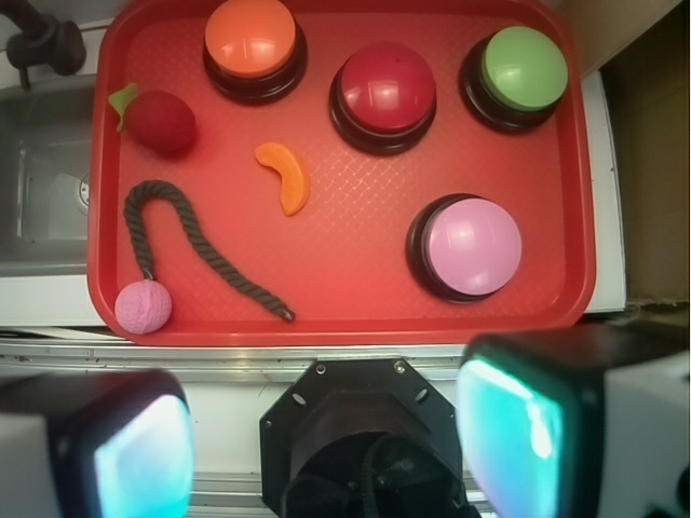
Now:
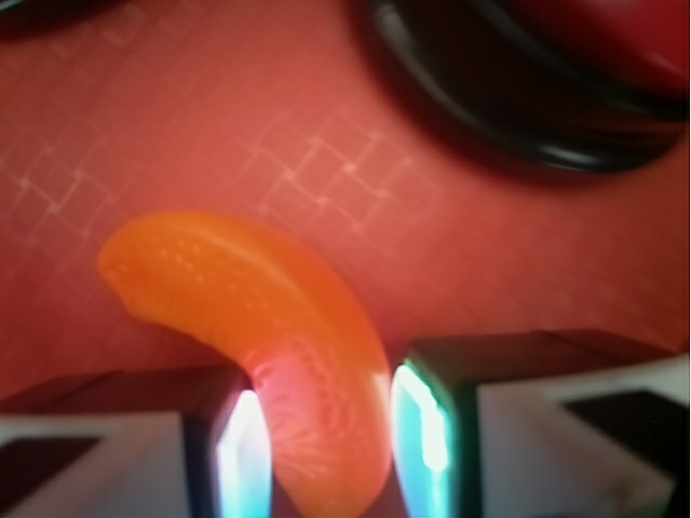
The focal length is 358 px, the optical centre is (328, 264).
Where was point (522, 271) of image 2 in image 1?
[369, 173]
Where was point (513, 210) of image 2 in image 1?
[368, 156]
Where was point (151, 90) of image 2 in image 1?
[276, 116]
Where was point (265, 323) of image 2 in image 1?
[298, 172]
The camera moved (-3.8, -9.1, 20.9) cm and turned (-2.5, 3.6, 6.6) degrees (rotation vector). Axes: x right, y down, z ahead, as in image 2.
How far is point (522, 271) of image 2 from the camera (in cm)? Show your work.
Match in image 1: (369, 173)
Lens distortion: small
With the camera's turn undone = (369, 173) rotated by (2.5, -3.6, -6.6) degrees = (335, 154)
Disparity in x = 335 − 522 = -187 px
Pixels from centre = 335 − 328 = 7 px
Depth = (focal length × move right − pixels from centre × move ahead) ÷ disparity = (358 × (-3.8) − 7 × 20.9) ÷ (-187) = (-1360.4 − 146.3) ÷ (-187) = -1506.7 ÷ (-187) = 8.1 cm
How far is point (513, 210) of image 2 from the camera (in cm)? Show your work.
Match in image 1: (368, 156)
Lens distortion: small
With the camera's turn undone = (368, 156) rotated by (2.5, -3.6, -6.6) degrees = (332, 137)
Disparity in x = 332 − 513 = -181 px
Pixels from centre = 332 − 328 = 4 px
Depth = (focal length × move right − pixels from centre × move ahead) ÷ disparity = (358 × (-3.8) − 4 × 20.9) ÷ (-181) = (-1360.4 − 83.6) ÷ (-181) = -1444 ÷ (-181) = 8.0 cm
